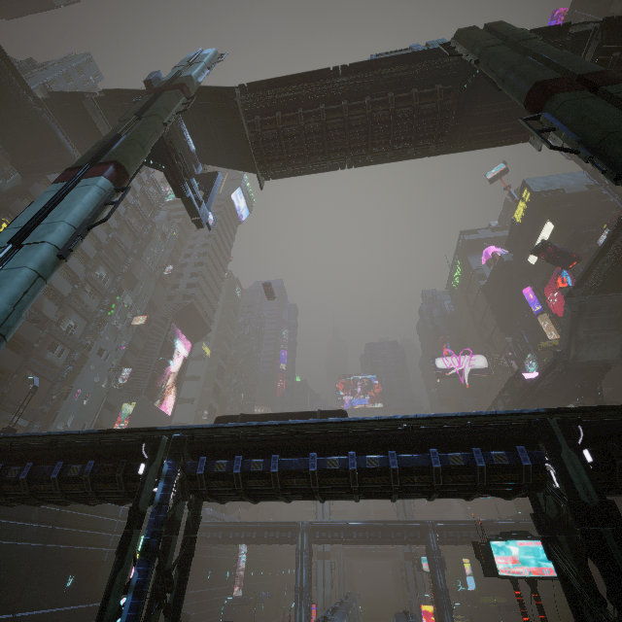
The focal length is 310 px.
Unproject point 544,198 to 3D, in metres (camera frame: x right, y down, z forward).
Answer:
(34.99, -16.81, 46.56)

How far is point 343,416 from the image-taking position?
17.1 metres

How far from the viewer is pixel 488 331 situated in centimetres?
7906

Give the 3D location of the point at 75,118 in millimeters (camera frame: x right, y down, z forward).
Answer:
(-19893, -16283, 26250)

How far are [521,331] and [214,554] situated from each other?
187 ft

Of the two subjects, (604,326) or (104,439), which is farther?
(604,326)

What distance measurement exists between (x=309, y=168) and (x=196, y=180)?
29.6 feet

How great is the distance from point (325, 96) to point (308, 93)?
0.97 meters

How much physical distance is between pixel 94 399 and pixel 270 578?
5152 cm

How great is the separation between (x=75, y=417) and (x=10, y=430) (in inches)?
709

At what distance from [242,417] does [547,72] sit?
19440 millimetres

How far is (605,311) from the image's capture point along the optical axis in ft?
90.7

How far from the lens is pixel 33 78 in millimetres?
34781

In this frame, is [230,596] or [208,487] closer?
[208,487]

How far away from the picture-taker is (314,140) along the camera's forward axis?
18.7m

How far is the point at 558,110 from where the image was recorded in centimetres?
821

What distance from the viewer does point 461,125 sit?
19.1 m

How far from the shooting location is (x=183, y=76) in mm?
17797

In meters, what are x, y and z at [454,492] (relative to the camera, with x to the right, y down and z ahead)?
(4.82, 6.10, 10.46)

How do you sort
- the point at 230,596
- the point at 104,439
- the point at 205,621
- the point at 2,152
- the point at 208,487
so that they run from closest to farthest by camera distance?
the point at 208,487 → the point at 104,439 → the point at 2,152 → the point at 205,621 → the point at 230,596

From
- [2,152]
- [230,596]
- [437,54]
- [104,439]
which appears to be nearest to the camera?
[104,439]

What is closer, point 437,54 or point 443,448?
point 443,448

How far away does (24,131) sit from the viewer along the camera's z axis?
28.0m
